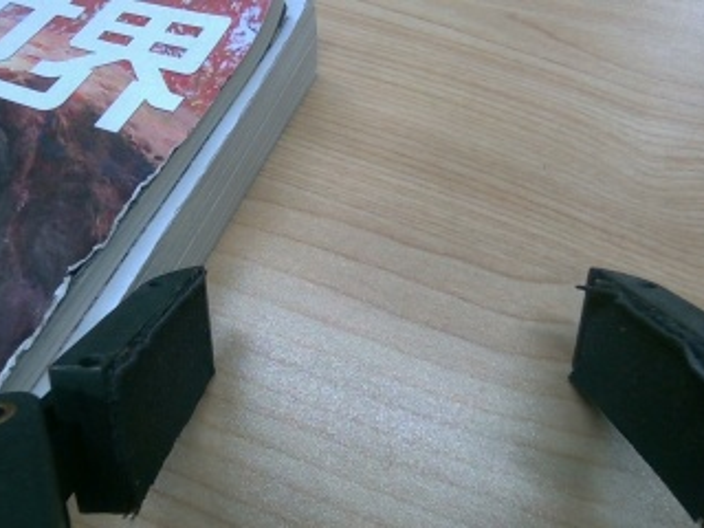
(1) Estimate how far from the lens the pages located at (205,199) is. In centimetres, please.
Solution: Maybe 10.5 cm.
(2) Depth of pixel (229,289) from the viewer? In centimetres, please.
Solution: 11.1 cm, roughly.
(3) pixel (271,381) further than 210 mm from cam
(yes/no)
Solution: No.
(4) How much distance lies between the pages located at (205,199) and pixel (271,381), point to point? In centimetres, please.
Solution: Looks like 4.2 cm.
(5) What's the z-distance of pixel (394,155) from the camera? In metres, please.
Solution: 0.130 m or so.
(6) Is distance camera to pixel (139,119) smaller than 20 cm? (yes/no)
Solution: Yes.
